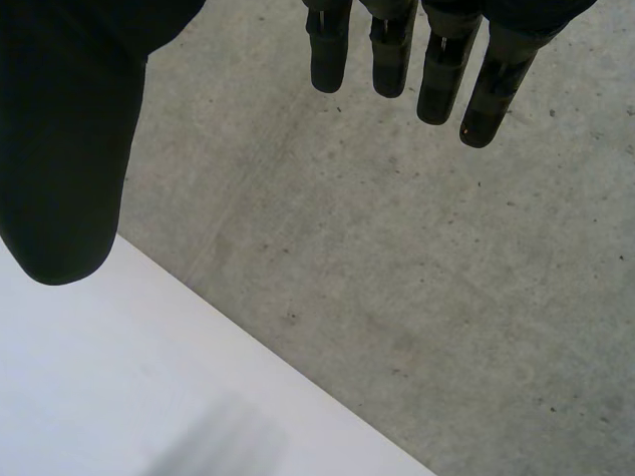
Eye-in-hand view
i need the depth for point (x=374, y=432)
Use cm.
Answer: I'd estimate 67.2 cm.
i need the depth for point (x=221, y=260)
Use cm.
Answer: I'd estimate 73.6 cm.
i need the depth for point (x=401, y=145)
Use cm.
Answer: I'd estimate 66.2 cm.
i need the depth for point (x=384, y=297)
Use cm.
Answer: I'd estimate 68.0 cm.
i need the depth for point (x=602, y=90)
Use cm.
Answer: I'd estimate 59.8 cm.
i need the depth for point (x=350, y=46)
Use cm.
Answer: I'd estimate 66.9 cm.
